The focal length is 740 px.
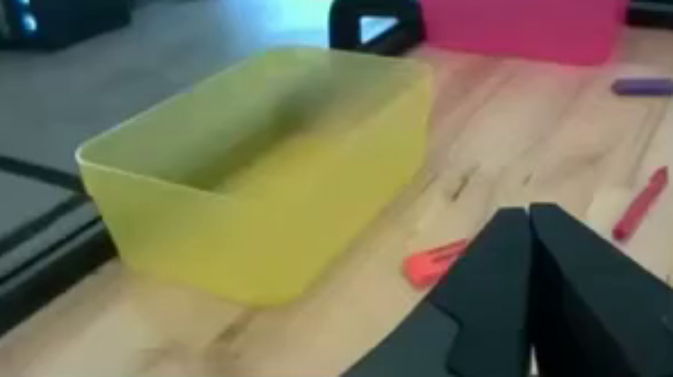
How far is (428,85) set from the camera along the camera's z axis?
447 millimetres

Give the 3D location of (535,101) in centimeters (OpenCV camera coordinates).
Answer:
(15.7, -6.8, 56.1)

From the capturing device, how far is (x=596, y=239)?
0.088m

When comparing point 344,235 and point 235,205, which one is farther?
point 344,235

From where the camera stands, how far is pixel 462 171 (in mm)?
476

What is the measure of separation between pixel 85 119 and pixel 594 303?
2.714 m

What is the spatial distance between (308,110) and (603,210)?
212 mm

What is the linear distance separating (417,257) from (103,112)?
243.0cm

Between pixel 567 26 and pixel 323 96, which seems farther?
pixel 567 26

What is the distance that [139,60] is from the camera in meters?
3.083

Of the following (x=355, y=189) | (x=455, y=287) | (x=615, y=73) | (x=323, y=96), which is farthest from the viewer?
(x=615, y=73)

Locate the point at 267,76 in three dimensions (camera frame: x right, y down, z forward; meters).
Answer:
(-0.045, -0.076, 0.504)

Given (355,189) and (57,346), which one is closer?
(57,346)

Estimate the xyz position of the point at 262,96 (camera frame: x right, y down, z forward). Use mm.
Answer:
(-48, -63, 504)

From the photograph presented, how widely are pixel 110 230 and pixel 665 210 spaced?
30.6 cm

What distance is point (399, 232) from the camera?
16.64 inches

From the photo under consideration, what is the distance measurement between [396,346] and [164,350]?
1.016ft

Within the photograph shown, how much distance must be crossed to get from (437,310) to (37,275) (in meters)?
0.366

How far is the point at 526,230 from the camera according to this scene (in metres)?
0.093

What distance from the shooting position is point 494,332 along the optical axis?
67 mm

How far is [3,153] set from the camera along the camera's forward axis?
2462 mm

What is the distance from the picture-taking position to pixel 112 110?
8.755ft

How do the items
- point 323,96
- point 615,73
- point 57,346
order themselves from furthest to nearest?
point 615,73 > point 323,96 > point 57,346
